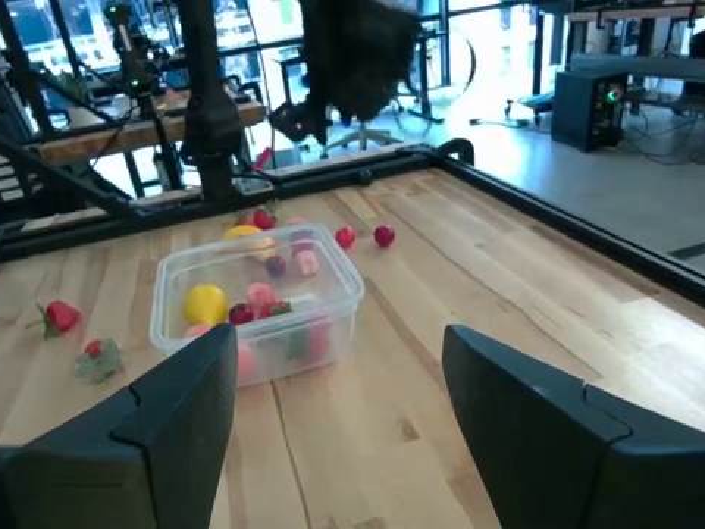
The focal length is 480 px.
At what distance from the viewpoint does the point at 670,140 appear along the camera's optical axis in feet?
10.39

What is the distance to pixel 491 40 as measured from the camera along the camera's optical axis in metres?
3.96

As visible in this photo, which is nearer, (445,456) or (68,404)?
(445,456)

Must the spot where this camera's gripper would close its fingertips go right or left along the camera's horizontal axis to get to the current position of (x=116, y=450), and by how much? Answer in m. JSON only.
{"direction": "left", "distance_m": 0.027}

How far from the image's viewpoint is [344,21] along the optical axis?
47.9 cm

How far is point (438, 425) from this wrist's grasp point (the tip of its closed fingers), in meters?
0.24

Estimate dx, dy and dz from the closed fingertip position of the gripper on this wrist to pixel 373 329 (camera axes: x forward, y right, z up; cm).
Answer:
(32.6, 1.8, -4.0)

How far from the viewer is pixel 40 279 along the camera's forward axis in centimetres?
60.7

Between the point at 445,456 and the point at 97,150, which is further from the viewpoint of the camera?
the point at 97,150

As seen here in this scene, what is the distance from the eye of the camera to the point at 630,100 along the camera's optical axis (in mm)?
3257

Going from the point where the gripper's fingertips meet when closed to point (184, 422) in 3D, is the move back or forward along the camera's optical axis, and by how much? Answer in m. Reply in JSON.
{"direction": "back", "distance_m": 0.043}

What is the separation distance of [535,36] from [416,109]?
1.02 metres

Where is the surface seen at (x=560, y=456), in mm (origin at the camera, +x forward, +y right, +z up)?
(71, 30, -28)

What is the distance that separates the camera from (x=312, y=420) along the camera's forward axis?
34.2 centimetres

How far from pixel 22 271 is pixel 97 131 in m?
0.98

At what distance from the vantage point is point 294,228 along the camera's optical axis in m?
0.48

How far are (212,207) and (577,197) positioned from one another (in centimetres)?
224.1

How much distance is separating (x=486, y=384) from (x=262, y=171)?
2.587 ft

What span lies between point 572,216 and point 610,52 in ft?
11.86

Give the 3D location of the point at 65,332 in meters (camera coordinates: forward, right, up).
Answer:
(0.481, -0.306, -0.073)

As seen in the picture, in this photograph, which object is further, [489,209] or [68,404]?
[489,209]

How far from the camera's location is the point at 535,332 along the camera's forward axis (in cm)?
41.1

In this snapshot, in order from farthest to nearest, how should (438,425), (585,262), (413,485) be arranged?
1. (585,262)
2. (438,425)
3. (413,485)

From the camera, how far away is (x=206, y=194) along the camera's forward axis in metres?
0.74

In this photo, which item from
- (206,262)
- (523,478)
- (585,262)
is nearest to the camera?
(523,478)

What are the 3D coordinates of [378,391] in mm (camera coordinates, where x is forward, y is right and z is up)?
(363, 19, -96)

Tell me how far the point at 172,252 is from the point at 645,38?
3684mm
